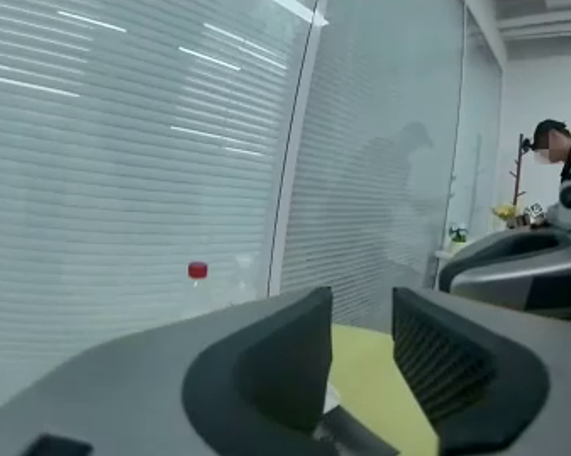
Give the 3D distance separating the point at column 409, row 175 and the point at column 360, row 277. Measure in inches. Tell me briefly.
I'd say 19 inches.
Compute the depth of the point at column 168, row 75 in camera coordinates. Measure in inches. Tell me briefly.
It's roughly 19 inches from the lens.
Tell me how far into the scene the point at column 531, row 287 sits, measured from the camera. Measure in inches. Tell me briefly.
Roughly 4 inches from the viewpoint.
